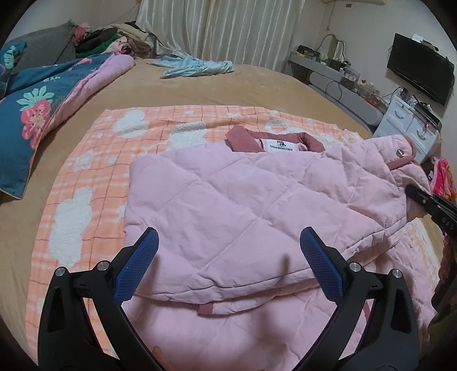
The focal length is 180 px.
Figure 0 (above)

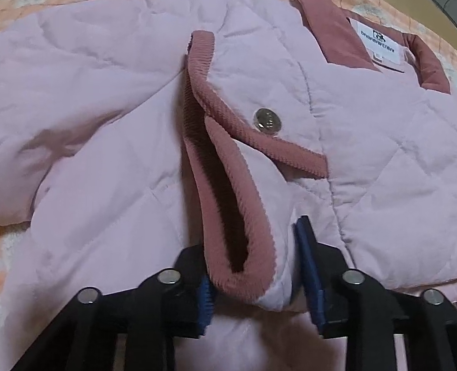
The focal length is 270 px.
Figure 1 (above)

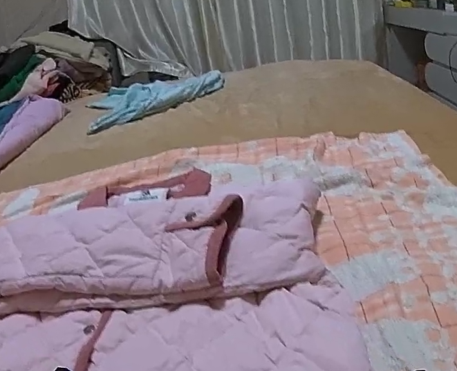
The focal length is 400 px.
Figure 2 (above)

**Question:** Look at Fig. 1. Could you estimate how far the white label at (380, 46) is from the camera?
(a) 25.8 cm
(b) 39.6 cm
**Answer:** a

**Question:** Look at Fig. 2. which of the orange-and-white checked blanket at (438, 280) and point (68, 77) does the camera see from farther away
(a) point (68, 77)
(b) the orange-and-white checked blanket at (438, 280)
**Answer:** a

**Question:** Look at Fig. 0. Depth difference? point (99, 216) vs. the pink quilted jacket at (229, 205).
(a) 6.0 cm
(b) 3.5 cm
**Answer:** b

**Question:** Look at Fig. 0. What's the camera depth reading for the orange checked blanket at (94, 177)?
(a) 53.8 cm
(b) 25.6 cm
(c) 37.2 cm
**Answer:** b

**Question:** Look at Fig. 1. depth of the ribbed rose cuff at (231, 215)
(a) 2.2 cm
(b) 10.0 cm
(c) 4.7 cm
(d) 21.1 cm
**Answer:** b

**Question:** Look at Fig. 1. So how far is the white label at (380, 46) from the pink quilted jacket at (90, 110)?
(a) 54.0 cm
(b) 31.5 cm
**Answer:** b

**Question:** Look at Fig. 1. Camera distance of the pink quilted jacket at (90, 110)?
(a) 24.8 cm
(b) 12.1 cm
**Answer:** b

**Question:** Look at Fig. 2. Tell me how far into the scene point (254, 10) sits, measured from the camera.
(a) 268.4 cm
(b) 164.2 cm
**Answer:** a

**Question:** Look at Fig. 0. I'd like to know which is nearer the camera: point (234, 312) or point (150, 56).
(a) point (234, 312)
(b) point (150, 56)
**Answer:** a

